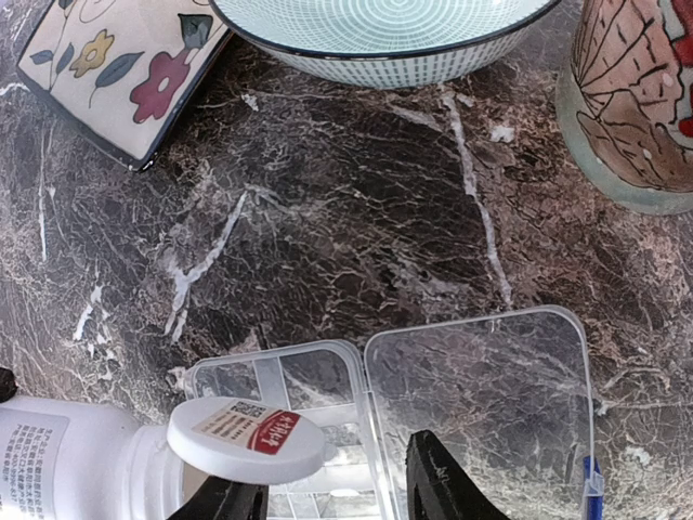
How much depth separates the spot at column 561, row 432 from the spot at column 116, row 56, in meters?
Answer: 0.049 metres, approximately.
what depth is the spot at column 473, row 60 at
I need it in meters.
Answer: Roughly 0.075 metres from the viewpoint.
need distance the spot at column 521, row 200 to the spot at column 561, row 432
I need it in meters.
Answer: Best guess: 0.085 metres.
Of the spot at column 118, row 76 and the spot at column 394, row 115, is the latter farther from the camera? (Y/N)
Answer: N
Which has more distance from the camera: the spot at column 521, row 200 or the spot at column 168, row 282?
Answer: That would be the spot at column 168, row 282.
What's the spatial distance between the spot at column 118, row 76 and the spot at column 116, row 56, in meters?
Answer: I get 0.018 metres.
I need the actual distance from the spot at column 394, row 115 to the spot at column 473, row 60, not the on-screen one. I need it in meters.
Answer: 0.055 metres
